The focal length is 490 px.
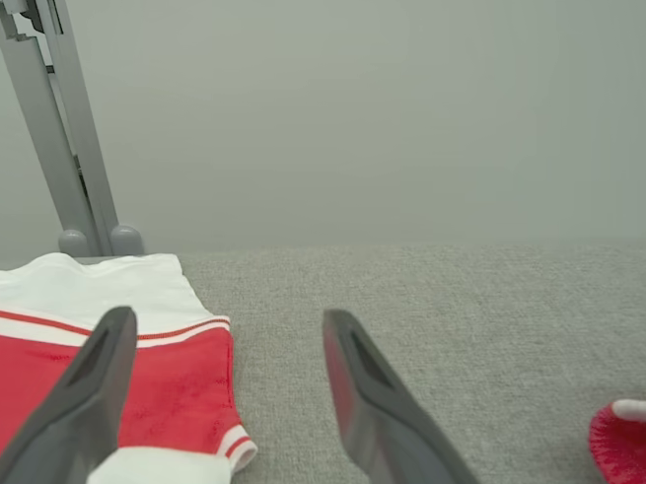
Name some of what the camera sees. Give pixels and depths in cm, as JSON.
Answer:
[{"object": "grey metal post", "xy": [44, 77], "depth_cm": 49.5}, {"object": "pale wall", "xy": [468, 77], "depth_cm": 56.1}]

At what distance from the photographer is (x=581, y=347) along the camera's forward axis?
247 mm

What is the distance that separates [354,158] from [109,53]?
0.964ft

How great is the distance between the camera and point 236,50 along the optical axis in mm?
515

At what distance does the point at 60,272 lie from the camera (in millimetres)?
274

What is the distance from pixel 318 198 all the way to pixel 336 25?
189mm

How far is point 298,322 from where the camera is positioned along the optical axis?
0.824 feet

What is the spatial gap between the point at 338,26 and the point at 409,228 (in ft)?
0.83

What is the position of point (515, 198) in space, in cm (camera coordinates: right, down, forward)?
(22.0, -4.9, 63.9)

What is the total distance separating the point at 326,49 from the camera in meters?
0.53

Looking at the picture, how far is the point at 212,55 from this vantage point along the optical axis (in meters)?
0.51

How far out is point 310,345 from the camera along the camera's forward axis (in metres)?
0.23

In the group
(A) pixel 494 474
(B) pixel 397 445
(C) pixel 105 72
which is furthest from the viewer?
(C) pixel 105 72

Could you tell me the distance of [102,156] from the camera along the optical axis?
1.803ft

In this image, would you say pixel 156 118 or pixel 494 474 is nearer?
pixel 494 474

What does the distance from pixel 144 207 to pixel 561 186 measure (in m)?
0.49

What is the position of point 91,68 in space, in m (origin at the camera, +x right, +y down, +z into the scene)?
(-0.249, -0.191, 0.500)

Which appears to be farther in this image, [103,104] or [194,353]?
[103,104]
